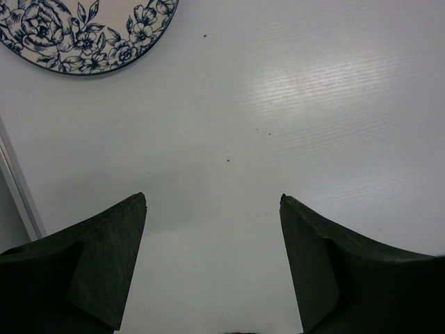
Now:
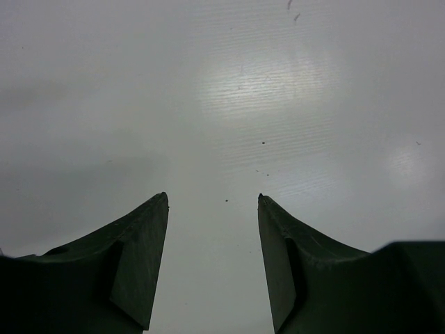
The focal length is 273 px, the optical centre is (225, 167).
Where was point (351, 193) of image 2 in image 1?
[368, 154]
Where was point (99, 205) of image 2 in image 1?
[108, 163]
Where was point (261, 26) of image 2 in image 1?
out of view
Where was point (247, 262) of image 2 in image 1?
[254, 226]
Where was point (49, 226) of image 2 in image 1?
[69, 182]
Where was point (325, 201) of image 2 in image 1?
[337, 162]
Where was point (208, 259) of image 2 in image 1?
[213, 221]
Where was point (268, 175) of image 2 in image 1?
[269, 133]
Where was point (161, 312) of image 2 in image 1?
[171, 272]
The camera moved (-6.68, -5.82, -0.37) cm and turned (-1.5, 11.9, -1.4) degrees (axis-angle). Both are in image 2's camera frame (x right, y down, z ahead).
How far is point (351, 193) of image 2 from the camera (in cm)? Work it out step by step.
In image 1: (368, 154)
Lens distortion: small
Corrected for the turn = (368, 154) rotated by (1.5, -11.9, 1.4) degrees = (302, 151)
Parallax in x = 302 - 351 = -49 px
Pixels from centre = 302 - 225 = 77 px
Depth = (focal length · move right - pixels from centre · move ahead) / parallax = (273 · (-6.68) - 77 · (-0.37)) / (-49) = (-1823.64 - (-28.49)) / (-49) = -1795.15 / (-49) = 36.6 cm
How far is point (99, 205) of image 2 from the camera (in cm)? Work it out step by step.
In image 1: (108, 163)
Lens distortion: small
Corrected for the turn = (108, 163) rotated by (1.5, -11.9, 1.4) degrees = (33, 151)
Parallax in x = 33 - 99 = -66 px
Pixels from centre = 33 - 225 = -192 px
Depth = (focal length · move right - pixels from centre · move ahead) / parallax = (273 · (-6.68) - (-192) · (-0.37)) / (-66) = (-1823.64 - 71.04) / (-66) = -1894.68 / (-66) = 28.7 cm
